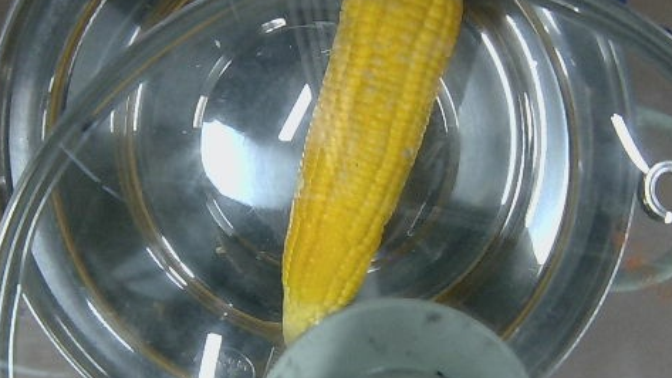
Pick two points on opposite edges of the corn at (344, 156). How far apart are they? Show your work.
Actual size ≈ 4.7 cm
Edges: (305, 146), (410, 174)
Size in the image = sqrt((410 - 305)^2 + (174 - 146)^2) = 109 px
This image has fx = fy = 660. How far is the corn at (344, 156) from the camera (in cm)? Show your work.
Depth = focal length * actual size / size in the image = 660 * 4.7 / 109 = 28.5 cm
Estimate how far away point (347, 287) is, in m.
0.30
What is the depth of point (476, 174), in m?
0.33
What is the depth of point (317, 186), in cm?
28.5
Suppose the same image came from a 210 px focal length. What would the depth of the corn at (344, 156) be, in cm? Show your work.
Depth = focal length * actual size / size in the image = 210 * 4.7 / 109 = 9.1 cm
